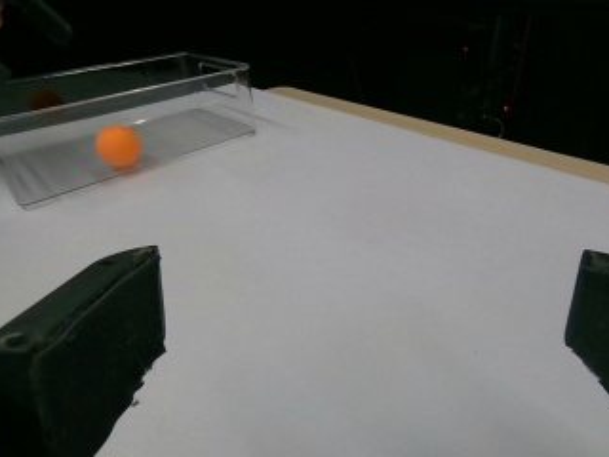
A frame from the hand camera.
**Can you confirm whether the ball is narrower than 0.6 inches?**
No.

**Holding the camera still, in which sideways direction must the bin seen at x=206, y=86 be moved to be centred in the image?**
right

